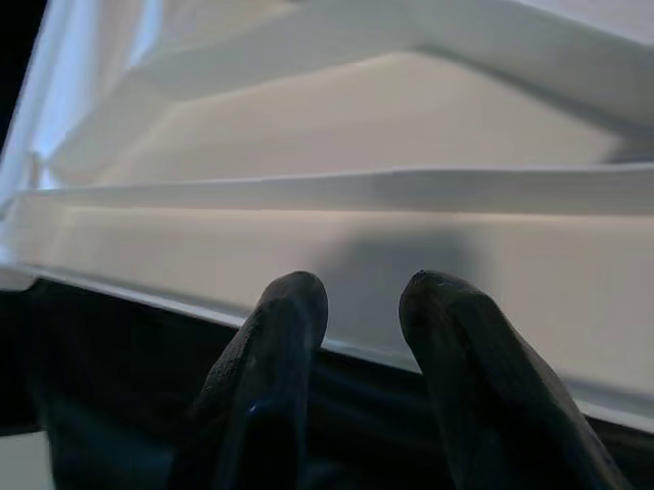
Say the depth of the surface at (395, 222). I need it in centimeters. The camera is 14.4cm from the surface at (395, 222).
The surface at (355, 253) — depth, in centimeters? About 14.9cm from the camera.
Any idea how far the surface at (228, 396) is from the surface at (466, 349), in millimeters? Around 38mm.
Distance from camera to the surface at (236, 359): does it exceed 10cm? No.
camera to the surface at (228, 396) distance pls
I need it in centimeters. Estimated at 6.2cm.
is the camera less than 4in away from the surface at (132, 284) No.
